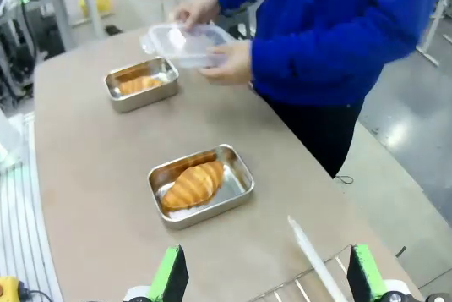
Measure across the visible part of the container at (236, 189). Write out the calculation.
Physical size ~ 13.0 cm
Edge pixels: (190, 155), (214, 215)
Apparent size = sqrt((214 - 190)**2 + (215 - 155)**2) = 65 px
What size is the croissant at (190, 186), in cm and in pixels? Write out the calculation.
Physical size ~ 12.1 cm
Edge pixels: (165, 194), (222, 178)
Apparent size = sqrt((222 - 165)**2 + (194 - 178)**2) = 59 px
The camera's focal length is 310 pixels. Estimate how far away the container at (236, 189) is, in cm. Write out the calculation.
Distance from the camera = focal length * physical size / apparent size = 310 * 13.0 / 65 = 62.0 cm
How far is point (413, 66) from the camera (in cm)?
264.5
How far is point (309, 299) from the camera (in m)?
0.490
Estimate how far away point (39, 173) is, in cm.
60.7
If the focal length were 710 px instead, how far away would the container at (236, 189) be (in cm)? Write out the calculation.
Distance from the camera = focal length * physical size / apparent size = 710 * 13.0 / 65 = 142.0 cm
